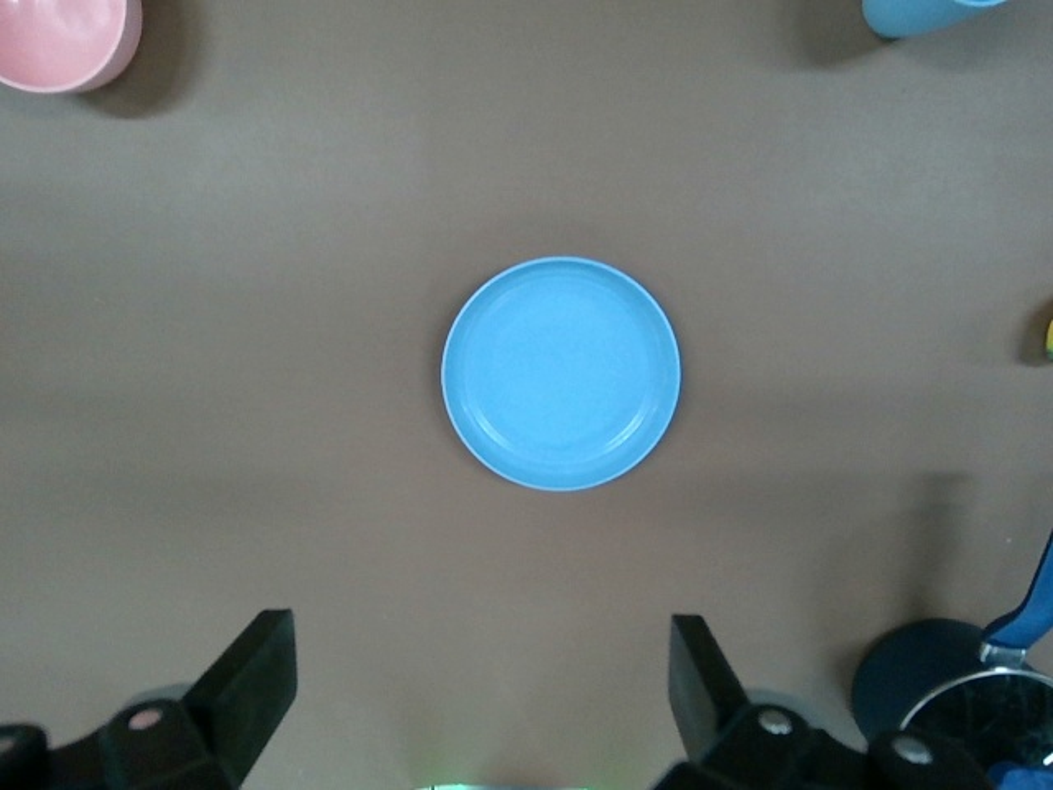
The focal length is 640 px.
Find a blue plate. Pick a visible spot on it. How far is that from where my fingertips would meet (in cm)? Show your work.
Where the fingertips would meet: pixel (488, 629), depth ≈ 16.4 cm
Blue plate: pixel (558, 372), depth ≈ 54.6 cm
Ahead = object depth − fingertip depth = 54.6 − 16.4 = 38.2 cm
Right of the fingertips ≈ 3.5 cm
Down from the fingertips ≈ -8.1 cm
Straight-line distance = √(ahead² + right² + down²) = √(38.2² + 3.5² + (-8.1)²) = 39.2 cm
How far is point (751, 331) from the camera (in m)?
0.54
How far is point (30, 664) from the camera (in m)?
0.62
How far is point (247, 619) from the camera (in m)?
0.61
